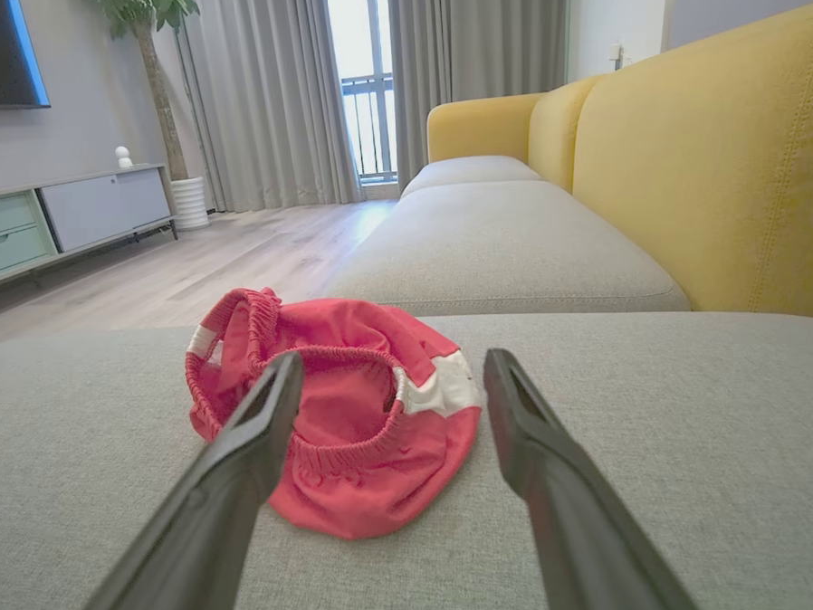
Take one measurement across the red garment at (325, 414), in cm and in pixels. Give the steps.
Real size ≈ 12.9 cm
Endpoints: (298, 525), (354, 300)
Size in pixels = √((354 - 298)² + (525 - 300)²) = 232 px
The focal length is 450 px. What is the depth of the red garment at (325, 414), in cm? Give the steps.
Distance = focal length × real size / size in pixels = 450 × 12.9 / 232 = 25.0 cm
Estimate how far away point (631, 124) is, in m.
0.935
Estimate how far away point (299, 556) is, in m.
0.220
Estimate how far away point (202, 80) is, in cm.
362.3
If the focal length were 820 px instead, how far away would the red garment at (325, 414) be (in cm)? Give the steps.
Distance = focal length × real size / size in pixels = 820 × 12.9 / 232 = 45.6 cm
